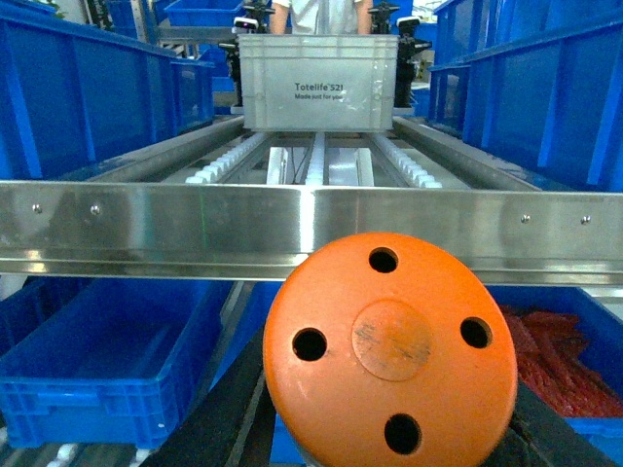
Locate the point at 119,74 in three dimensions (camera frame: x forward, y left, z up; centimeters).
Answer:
(56.2, 28.8, 24.4)

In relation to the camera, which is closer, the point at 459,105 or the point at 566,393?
the point at 566,393

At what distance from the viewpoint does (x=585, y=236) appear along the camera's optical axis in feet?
1.208

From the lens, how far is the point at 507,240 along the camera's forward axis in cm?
37.4

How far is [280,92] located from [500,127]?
540 millimetres

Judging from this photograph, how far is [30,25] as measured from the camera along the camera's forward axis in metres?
0.380

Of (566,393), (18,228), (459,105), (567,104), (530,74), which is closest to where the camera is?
(18,228)

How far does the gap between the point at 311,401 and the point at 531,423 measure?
3.7 centimetres

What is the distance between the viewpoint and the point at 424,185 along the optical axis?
487mm

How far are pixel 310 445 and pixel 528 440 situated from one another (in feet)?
0.115

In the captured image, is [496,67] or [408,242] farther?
[496,67]

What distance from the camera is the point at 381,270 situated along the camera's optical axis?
75 mm

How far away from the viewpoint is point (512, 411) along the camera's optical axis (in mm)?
64

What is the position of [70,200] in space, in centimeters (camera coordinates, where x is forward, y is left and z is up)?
(36.3, 23.2, 3.9)

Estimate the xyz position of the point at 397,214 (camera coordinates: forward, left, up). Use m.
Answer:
(0.362, -0.073, 0.026)

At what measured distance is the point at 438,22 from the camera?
1054mm

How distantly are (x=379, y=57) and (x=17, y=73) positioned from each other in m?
0.752

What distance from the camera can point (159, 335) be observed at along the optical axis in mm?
1026

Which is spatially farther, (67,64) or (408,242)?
(67,64)

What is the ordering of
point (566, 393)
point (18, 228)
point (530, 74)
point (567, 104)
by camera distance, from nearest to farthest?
1. point (18, 228)
2. point (567, 104)
3. point (530, 74)
4. point (566, 393)

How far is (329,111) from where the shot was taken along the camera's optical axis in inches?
38.10

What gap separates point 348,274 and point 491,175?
472 mm
